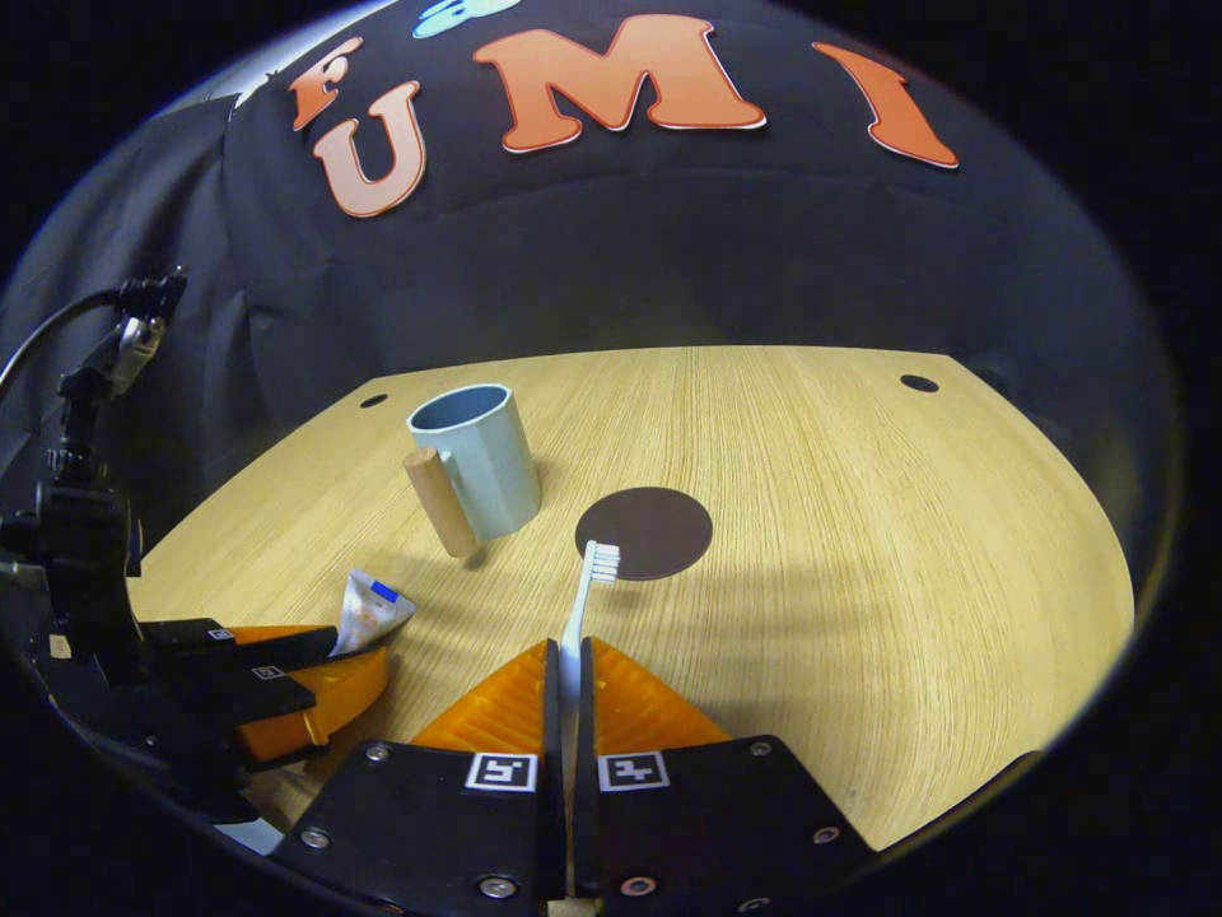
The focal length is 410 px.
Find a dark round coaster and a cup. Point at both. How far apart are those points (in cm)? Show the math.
Dark round coaster: pixel (652, 520), depth ≈ 26.6 cm
Cup: pixel (465, 424), depth ≈ 23.8 cm
Offset in the image plane ≈ 13.6 cm
Depth offset = 26.6 - 23.8 = 2.8 cm
Total distance = √(offset in the image plane² + depth offset²) = √(13.6² + 2.8²) = 13.9 cm
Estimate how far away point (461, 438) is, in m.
0.242
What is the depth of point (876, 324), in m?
0.393
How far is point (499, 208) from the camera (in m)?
0.473
